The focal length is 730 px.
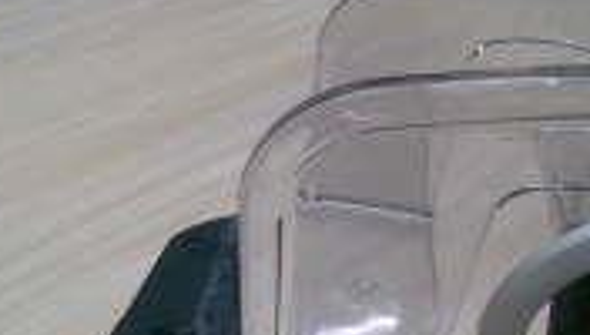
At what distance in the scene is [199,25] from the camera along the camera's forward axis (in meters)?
0.42

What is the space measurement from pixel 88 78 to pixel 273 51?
0.316ft

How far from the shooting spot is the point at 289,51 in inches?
15.73

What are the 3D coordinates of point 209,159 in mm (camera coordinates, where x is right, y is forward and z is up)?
(-36, 316, 3)

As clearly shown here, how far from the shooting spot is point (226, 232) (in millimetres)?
97

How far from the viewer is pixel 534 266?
3.46 inches

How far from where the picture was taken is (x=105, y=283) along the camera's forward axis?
25.4 cm

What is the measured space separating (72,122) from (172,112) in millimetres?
45

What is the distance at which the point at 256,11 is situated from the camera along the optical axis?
0.44 meters

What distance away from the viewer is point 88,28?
1.356 ft

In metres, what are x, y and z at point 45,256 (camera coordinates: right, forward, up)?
(-0.089, 0.264, -0.032)

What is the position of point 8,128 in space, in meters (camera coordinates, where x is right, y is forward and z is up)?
(-0.125, 0.329, 0.016)

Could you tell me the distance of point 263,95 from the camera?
0.36m

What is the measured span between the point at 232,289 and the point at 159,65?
0.30 m

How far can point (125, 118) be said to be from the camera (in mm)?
340
